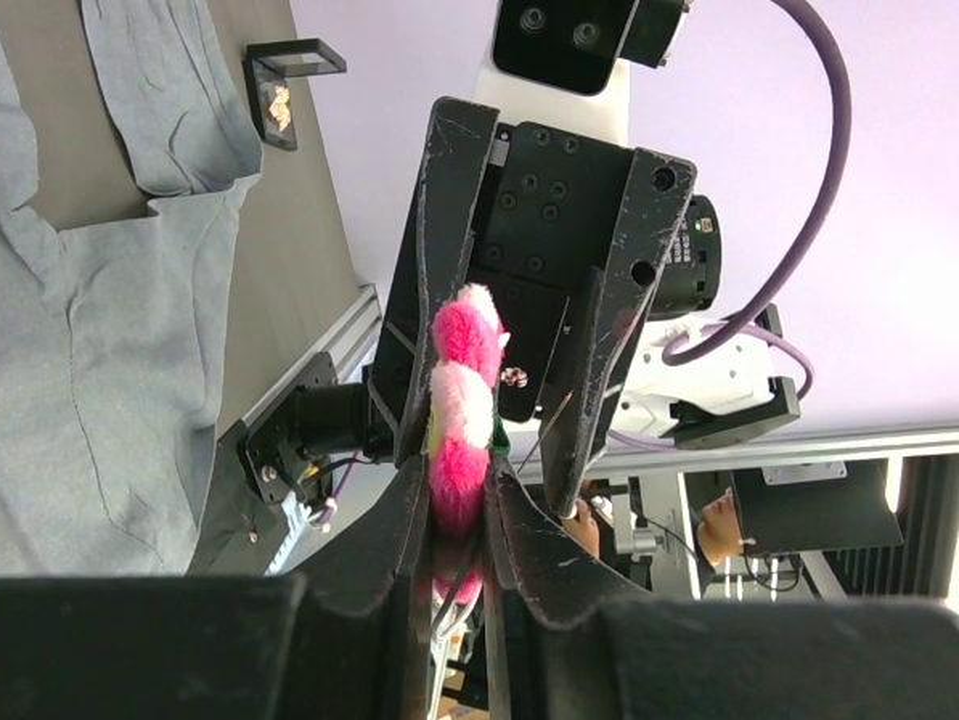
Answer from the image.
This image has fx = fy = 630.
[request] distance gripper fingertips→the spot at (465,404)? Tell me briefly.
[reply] That's about 3.2 cm.
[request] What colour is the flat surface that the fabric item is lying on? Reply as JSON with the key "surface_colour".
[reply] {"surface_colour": "grey-brown"}
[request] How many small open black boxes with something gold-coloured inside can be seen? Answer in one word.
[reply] One
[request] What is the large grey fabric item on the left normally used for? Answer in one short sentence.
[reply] It is normally worn as clothing.
